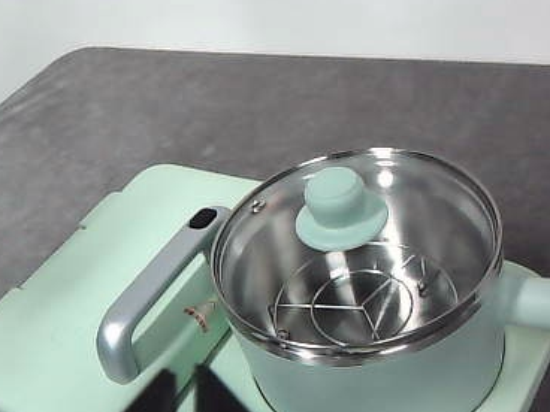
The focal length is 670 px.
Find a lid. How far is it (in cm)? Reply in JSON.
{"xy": [411, 253], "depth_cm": 41.2}
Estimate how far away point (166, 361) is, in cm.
43.4
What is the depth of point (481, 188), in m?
0.365
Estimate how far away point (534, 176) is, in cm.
56.7
